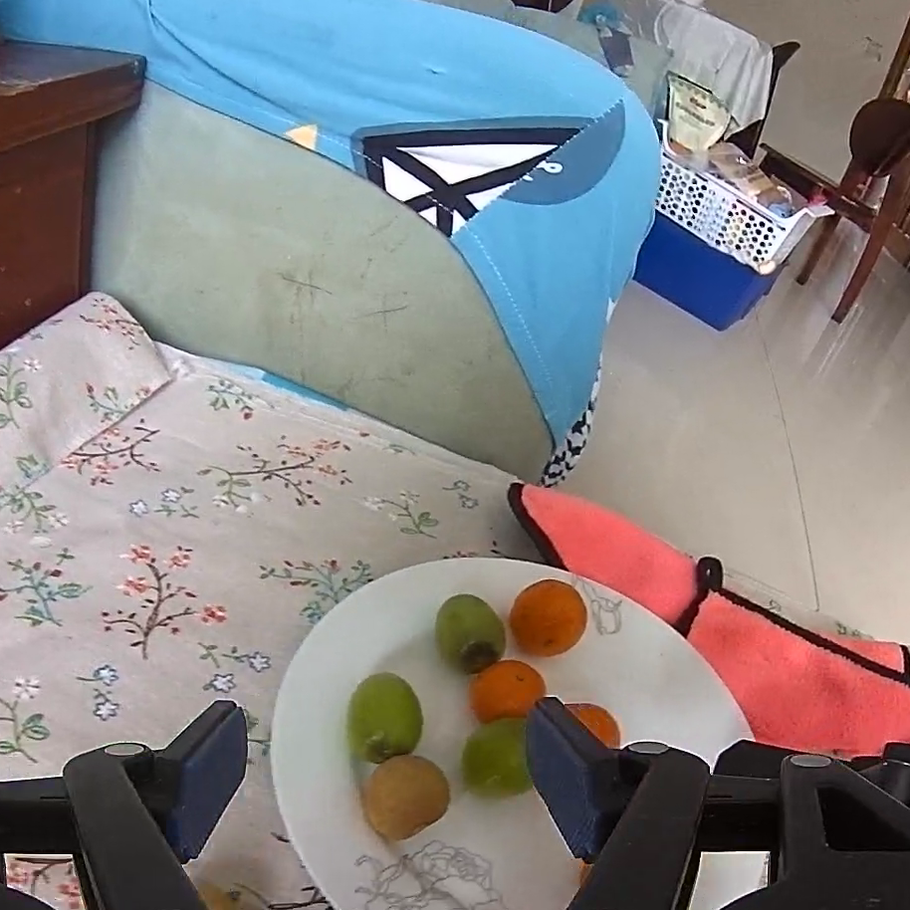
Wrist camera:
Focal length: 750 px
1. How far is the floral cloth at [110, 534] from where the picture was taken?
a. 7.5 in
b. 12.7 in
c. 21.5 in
b. 12.7 in
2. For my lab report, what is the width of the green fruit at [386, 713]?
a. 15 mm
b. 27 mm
b. 27 mm
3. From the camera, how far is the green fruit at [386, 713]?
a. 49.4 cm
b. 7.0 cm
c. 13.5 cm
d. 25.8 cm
d. 25.8 cm
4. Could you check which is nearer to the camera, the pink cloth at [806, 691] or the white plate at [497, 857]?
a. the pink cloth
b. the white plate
b. the white plate
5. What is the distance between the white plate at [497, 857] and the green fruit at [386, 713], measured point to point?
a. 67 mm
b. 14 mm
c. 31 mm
a. 67 mm
